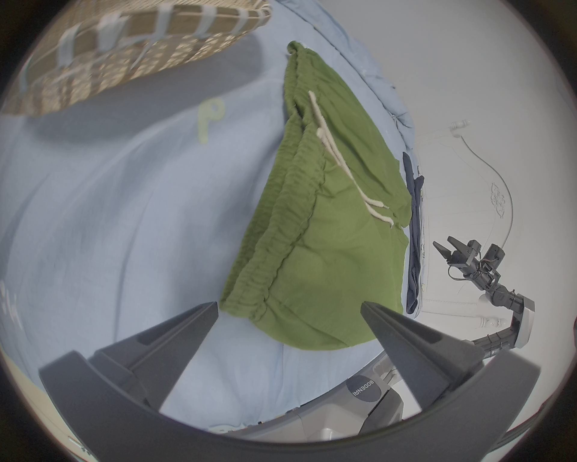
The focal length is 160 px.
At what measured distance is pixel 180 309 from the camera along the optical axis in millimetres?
86

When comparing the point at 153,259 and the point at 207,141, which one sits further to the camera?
the point at 207,141

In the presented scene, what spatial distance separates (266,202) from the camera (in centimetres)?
11.1

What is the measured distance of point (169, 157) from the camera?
8.6cm

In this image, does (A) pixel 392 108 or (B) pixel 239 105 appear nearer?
(B) pixel 239 105

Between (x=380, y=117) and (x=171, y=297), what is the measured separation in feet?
2.39

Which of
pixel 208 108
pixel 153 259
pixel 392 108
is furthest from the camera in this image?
pixel 392 108

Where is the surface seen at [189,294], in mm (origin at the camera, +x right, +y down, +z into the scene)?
(-68, 43, 92)

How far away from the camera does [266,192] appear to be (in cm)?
11.2

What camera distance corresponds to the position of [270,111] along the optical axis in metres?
0.14

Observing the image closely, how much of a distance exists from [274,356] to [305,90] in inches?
11.43

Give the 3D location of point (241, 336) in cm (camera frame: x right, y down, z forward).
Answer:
(-3.9, 8.8, 11.2)

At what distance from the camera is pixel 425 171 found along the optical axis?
0.90 metres

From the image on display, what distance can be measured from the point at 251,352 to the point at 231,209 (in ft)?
0.41

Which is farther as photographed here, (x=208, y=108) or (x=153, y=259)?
(x=208, y=108)

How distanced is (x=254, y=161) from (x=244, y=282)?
10.0 centimetres

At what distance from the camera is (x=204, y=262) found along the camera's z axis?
0.330ft

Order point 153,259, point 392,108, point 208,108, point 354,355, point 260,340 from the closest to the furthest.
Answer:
point 153,259, point 208,108, point 260,340, point 354,355, point 392,108

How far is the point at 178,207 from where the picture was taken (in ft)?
0.30

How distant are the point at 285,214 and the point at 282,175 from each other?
33 millimetres

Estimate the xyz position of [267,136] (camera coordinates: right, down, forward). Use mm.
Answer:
(-20, -93, 137)

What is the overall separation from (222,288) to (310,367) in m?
0.16

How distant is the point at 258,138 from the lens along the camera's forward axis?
0.13m
